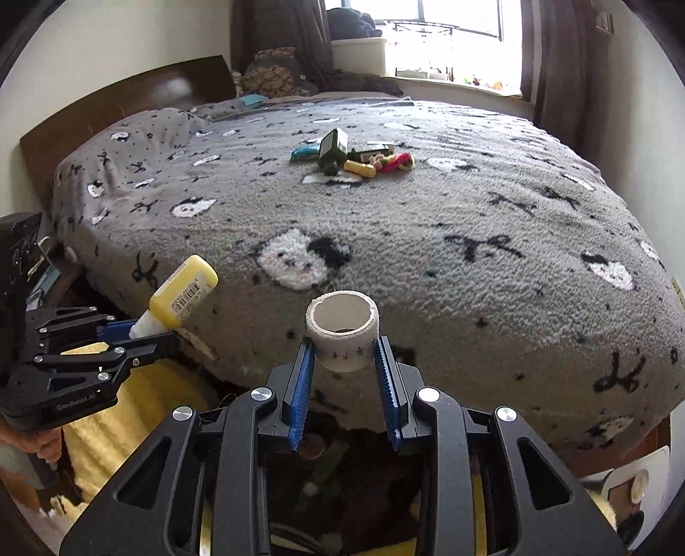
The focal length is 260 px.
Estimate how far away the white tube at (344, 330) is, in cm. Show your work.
Physical size ≈ 3.9 cm
Endpoints: (335, 292), (355, 370)
Size in the image = √((355 - 335)² + (370 - 292)²) = 81 px
Distance = focal length × physical size / size in the image = 260 × 3.9 / 81 = 12.5 cm
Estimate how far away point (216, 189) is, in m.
0.413
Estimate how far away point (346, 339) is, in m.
0.109
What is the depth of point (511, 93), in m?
1.144
